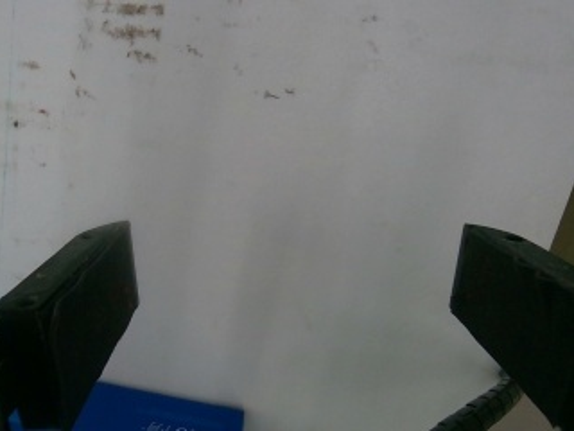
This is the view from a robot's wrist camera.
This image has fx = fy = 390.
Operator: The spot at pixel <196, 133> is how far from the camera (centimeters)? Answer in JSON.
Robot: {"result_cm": 20.0}
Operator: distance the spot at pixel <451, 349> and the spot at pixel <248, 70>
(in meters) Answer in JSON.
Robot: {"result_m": 0.189}
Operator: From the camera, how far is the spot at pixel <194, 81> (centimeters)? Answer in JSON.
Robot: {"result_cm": 19.5}
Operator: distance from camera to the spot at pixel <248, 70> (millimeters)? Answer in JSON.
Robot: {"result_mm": 195}
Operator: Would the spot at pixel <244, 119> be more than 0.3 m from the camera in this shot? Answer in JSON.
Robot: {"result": false}
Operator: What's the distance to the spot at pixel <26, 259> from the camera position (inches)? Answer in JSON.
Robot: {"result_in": 8.3}
